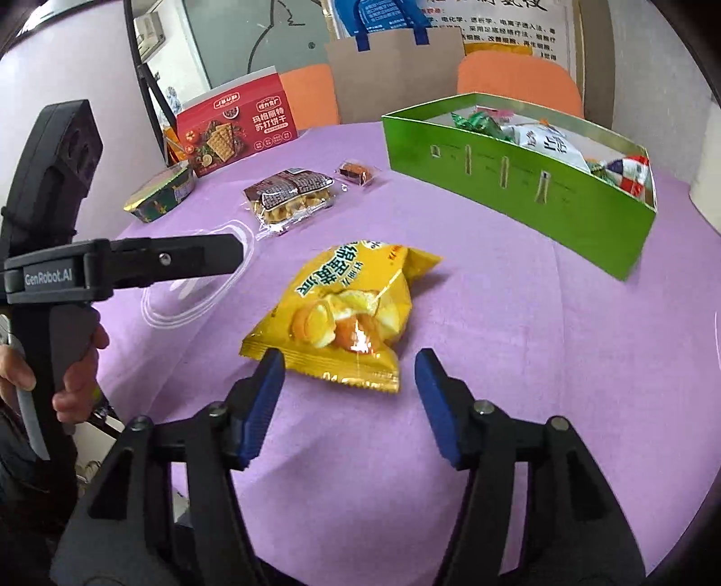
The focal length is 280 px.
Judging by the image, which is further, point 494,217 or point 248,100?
point 248,100

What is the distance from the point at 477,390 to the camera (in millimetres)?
127

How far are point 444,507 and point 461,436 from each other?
0.065 metres

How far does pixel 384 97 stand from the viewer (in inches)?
27.34

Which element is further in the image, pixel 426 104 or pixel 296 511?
pixel 426 104

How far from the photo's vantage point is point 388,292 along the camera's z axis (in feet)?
0.456

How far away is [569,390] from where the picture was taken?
107mm

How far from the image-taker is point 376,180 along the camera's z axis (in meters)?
0.298

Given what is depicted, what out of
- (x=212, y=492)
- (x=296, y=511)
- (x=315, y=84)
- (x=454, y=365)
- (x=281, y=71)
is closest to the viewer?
(x=212, y=492)

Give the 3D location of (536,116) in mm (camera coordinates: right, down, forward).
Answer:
(255, -226, 259)

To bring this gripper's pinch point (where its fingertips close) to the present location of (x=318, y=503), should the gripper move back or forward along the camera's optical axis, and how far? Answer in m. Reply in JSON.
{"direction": "back", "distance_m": 0.025}

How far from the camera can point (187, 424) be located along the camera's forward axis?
69 millimetres

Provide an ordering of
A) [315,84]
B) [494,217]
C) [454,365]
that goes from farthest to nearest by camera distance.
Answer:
[315,84]
[494,217]
[454,365]

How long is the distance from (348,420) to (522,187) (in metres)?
0.202

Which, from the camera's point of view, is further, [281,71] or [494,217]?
[281,71]

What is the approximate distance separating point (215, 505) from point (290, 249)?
8.62 inches

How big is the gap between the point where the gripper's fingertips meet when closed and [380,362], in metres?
0.016

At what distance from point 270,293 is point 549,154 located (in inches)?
10.13

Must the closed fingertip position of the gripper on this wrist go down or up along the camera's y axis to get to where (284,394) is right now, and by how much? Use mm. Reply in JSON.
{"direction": "down", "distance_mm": 28}

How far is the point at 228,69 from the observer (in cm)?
101.5

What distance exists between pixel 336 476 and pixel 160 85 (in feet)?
7.141

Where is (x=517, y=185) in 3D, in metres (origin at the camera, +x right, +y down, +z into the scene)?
(0.131, -0.076, 0.176)

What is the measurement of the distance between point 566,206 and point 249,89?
0.534 meters

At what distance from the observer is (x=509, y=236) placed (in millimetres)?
195

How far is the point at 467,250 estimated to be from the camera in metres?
0.196

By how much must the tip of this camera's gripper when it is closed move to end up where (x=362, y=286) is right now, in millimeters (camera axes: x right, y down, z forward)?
(6, -35, 13)

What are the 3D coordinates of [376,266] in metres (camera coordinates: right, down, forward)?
(0.015, -0.009, 0.150)
